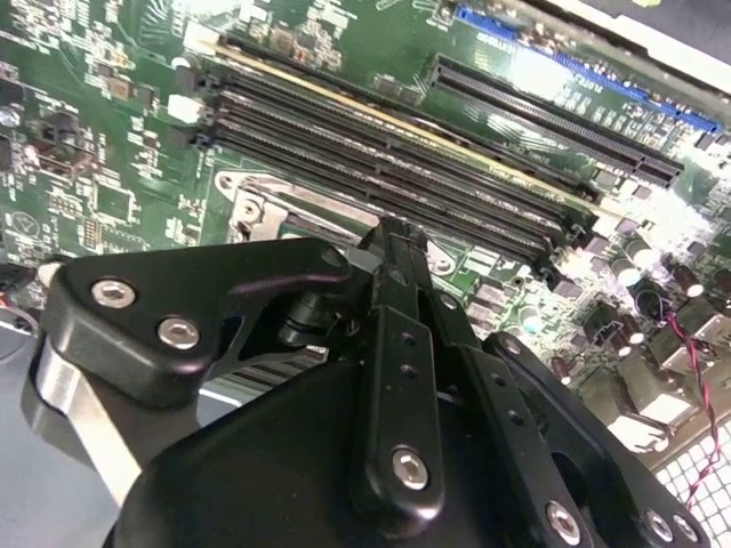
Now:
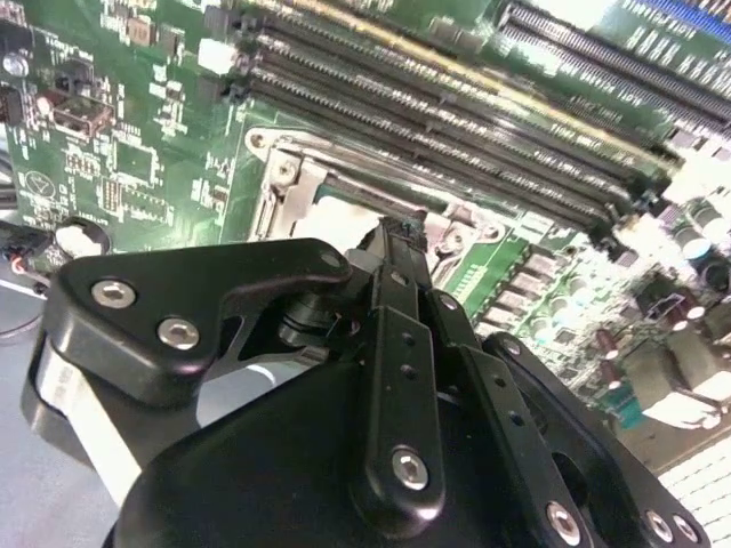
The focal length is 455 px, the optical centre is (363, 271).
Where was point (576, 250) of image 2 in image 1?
[523, 281]
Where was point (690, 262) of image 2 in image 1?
[628, 290]
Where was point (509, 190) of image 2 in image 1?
[456, 226]
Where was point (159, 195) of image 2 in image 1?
[136, 233]
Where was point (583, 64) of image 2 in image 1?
[508, 115]
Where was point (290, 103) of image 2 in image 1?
[253, 149]
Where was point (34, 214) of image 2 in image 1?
[19, 251]
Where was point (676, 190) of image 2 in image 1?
[604, 224]
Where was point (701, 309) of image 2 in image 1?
[641, 335]
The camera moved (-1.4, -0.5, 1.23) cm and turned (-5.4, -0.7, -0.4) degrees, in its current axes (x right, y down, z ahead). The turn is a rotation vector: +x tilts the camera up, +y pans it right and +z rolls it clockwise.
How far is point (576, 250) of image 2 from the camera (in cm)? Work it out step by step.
In image 1: (523, 281)
Lens distortion: small
With the camera's turn undone = (523, 281) rotated by (5.4, 0.7, 0.4) degrees = (530, 239)
Parallax in x = 530 - 576 = -46 px
Pixels from centre = 530 - 363 = 167 px
Depth = (focal length * move right - pixels from centre * move ahead) / parallax = (455 * (-1.4) - 167 * 1.23) / (-46) = (-637 - 205.41) / (-46) = -842.41 / (-46) = 18.3 cm
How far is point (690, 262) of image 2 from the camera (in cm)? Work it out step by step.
In image 1: (628, 290)
Lens distortion: small
With the camera's turn undone = (628, 290) rotated by (5.4, 0.7, 0.4) degrees = (636, 249)
Parallax in x = 636 - 690 = -54 px
Pixels from centre = 636 - 363 = 273 px
Depth = (focal length * move right - pixels from centre * move ahead) / parallax = (455 * (-1.4) - 273 * 1.23) / (-54) = (-637 - 335.79) / (-54) = -972.79 / (-54) = 18.0 cm
